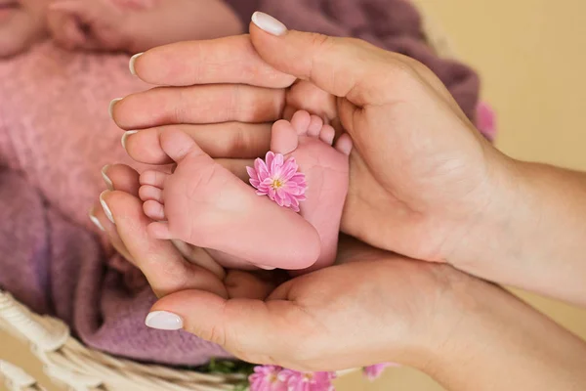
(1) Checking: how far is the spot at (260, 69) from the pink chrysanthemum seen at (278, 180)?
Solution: 60 millimetres
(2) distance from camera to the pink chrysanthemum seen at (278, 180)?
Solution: 406 millimetres
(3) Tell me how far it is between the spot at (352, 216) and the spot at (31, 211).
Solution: 187 millimetres
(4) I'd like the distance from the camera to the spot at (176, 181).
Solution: 389 millimetres
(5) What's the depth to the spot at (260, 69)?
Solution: 432 millimetres
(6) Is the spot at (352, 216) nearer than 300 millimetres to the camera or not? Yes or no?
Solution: no
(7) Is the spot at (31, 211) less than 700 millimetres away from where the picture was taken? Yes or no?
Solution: yes
